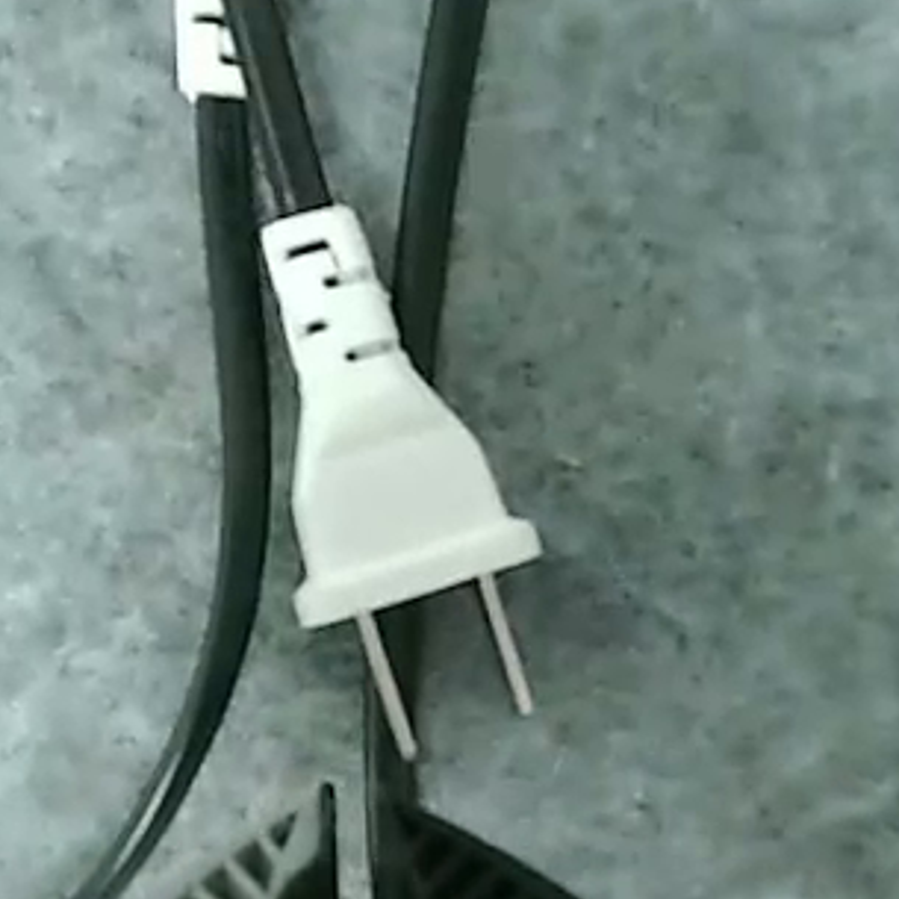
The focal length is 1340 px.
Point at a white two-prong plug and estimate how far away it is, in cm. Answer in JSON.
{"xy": [405, 520], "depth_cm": 11.0}
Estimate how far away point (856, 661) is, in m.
0.120
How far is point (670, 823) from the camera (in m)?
0.123
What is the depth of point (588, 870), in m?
0.124
